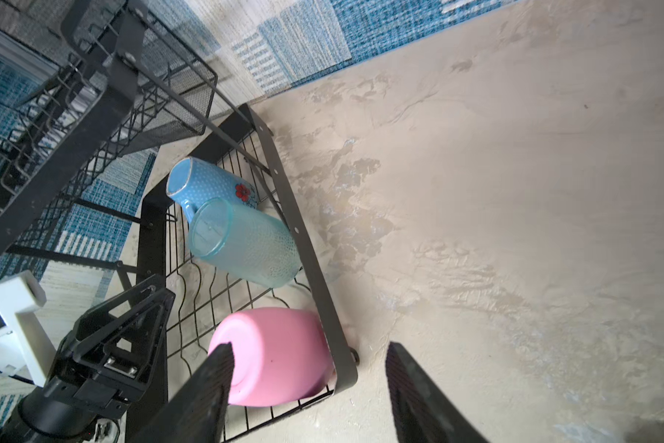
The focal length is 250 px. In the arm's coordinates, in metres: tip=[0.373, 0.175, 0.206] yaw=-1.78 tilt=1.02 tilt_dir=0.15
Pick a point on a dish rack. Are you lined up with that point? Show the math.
Dish rack: at (131, 94)
Where the gripper would land if it went straight down: (407, 357)
Offset right in the image ≈ -0.119 m
Offset up in the image ≈ 0.157 m
Image right, in the arm's axes = (cos(yaw), sin(yaw)) = (cos(-1.78), sin(-1.78)) = (-0.208, -0.978)
Image up, in the arm's axes = (-sin(yaw), cos(yaw)) = (0.978, -0.208)
Move = offset right * image right + offset up * image up = -0.119 * (-0.208, -0.978) + 0.157 * (0.978, -0.208) = (0.178, 0.084) m
New position = tip + move = (0.373, 0.175) + (0.178, 0.084) = (0.551, 0.259) m
Length of the move = sqrt(0.178^2 + 0.084^2) = 0.197 m
Lined up (within 0.02 m)? 0.197 >= 0.02, so no
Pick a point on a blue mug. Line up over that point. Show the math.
Blue mug: at (198, 182)
Where the gripper would land if it went straight down: (407, 357)
Offset right in the image ≈ -0.203 m
Offset up in the image ≈ 0.184 m
Image right, in the arm's axes = (cos(yaw), sin(yaw)) = (cos(-1.78), sin(-1.78)) = (-0.208, -0.978)
Image up, in the arm's axes = (-sin(yaw), cos(yaw)) = (0.978, -0.208)
Move = offset right * image right + offset up * image up = -0.203 * (-0.208, -0.978) + 0.184 * (0.978, -0.208) = (0.222, 0.160) m
New position = tip + move = (0.373, 0.175) + (0.222, 0.160) = (0.595, 0.335) m
Length of the move = sqrt(0.222^2 + 0.160^2) = 0.274 m
Lined up before the move (within 0.02 m)? 0.274 >= 0.02, so no
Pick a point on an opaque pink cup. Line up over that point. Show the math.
Opaque pink cup: at (284, 368)
Where the gripper would land if it went straight down: (407, 357)
Offset right in the image ≈ -0.074 m
Offset up in the image ≈ -0.007 m
Image right, in the arm's axes = (cos(yaw), sin(yaw)) = (cos(-1.78), sin(-1.78)) = (-0.208, -0.978)
Image up, in the arm's axes = (-sin(yaw), cos(yaw)) = (0.978, -0.208)
Move = offset right * image right + offset up * image up = -0.074 * (-0.208, -0.978) + (-0.007) * (0.978, -0.208) = (0.009, 0.074) m
New position = tip + move = (0.373, 0.175) + (0.009, 0.074) = (0.382, 0.249) m
Length of the move = sqrt(0.009^2 + 0.074^2) = 0.075 m
Lined up before the move (within 0.02 m)? 0.075 >= 0.02, so no
